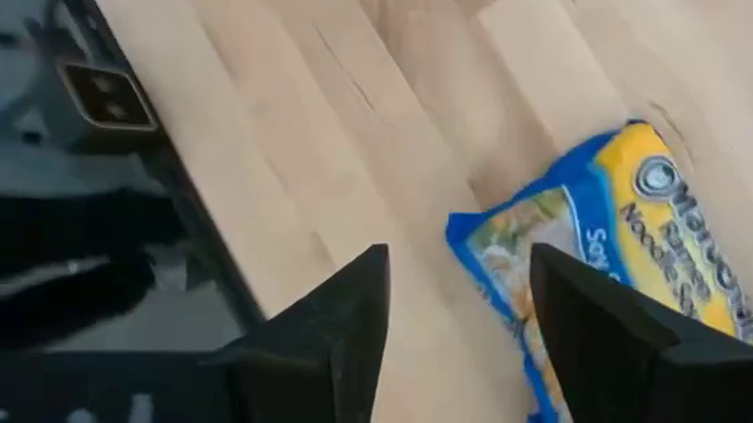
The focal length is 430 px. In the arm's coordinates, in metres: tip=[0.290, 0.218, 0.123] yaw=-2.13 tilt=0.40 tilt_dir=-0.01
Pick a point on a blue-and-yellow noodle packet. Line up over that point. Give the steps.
Blue-and-yellow noodle packet: at (628, 256)
Where the gripper would land: (492, 218)
Gap right in the picture: about 0.062 m
Gap up in the picture: about -0.016 m
Picture right, in the arm's axes = (cos(yaw), sin(yaw)) = (cos(-2.13), sin(-2.13)) = (-0.531, -0.848)
Picture up, in the arm's axes = (-sin(yaw), cos(yaw)) = (0.848, -0.531)
Move = gap right * picture right + gap up * picture up = 0.062 * (-0.531, -0.848) + (-0.016) * (0.848, -0.531) = (-0.046, -0.044) m
Target = tip + move = (0.290, 0.218) + (-0.046, -0.044) = (0.244, 0.174) m
Distance to move = sqrt((-0.046)^2 + (-0.044)^2) = 0.064 m
Lined up before moving (within 0.02 m)? 0.064 >= 0.02, so no
